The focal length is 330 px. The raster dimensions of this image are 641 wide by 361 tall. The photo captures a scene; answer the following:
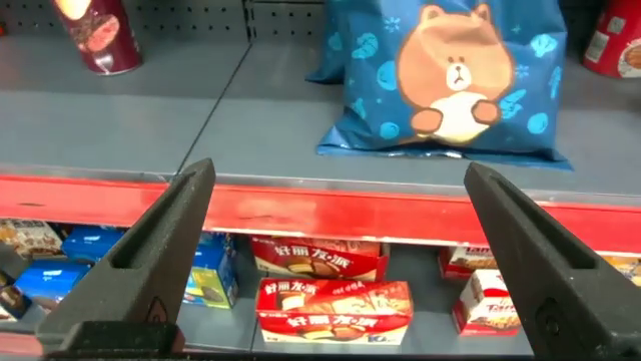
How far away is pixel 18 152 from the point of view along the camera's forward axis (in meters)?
0.299

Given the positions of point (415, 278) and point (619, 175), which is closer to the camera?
point (619, 175)

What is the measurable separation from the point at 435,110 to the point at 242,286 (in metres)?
0.536

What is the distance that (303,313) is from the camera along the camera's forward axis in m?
0.513

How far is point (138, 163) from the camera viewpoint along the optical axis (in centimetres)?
28.8

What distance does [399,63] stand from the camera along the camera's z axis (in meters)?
0.259

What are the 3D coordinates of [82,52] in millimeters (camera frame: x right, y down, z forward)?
(-279, -151, 394)

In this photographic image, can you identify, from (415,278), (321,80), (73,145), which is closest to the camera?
(73,145)

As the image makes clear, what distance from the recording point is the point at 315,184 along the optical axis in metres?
0.271

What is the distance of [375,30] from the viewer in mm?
256

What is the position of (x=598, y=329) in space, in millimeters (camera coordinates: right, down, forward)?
(55, 29, 65)

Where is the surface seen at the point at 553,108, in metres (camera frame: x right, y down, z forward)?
(0.185, -0.056, 0.258)

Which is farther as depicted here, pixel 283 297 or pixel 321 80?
pixel 283 297

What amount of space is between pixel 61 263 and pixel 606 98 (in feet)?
2.673

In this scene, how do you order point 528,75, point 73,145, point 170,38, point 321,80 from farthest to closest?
point 170,38, point 321,80, point 73,145, point 528,75

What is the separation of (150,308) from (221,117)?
0.948 feet

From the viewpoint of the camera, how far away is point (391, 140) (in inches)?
10.94

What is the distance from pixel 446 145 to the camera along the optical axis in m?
0.295

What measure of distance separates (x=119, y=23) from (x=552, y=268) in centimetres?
47.3

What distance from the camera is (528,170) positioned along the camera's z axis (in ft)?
0.914

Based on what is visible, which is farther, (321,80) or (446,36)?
(321,80)

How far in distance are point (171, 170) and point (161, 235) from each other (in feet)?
0.698

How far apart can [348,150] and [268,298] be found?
328 millimetres
